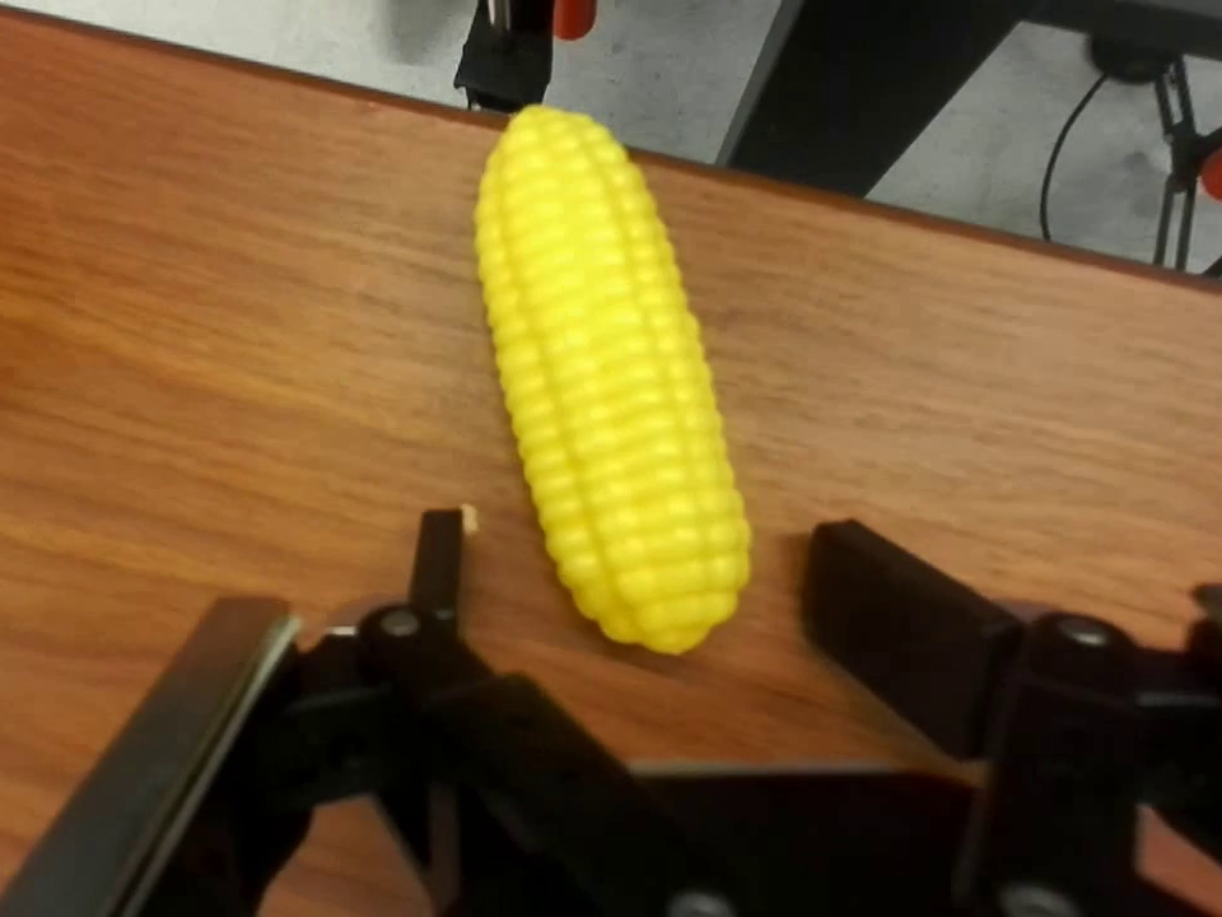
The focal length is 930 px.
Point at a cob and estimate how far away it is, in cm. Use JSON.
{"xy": [598, 348], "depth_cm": 14.7}
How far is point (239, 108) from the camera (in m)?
0.197
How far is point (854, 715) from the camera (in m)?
0.175
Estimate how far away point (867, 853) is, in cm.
8.7
